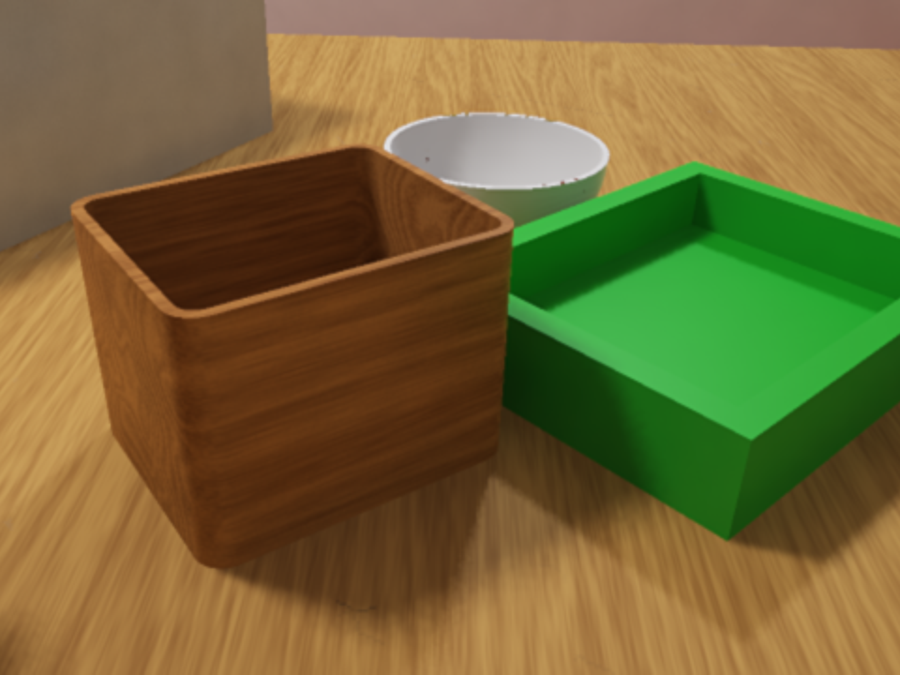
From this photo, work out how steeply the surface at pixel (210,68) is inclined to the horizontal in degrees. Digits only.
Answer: 90
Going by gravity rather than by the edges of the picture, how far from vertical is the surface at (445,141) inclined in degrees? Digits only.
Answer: 12
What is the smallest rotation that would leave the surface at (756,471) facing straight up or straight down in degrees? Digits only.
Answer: 90
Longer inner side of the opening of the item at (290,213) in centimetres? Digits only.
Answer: 7.1
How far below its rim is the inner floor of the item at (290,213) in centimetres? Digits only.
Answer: 5.5
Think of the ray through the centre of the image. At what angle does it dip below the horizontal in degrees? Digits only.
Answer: 30
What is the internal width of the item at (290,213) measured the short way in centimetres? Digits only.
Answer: 5.8
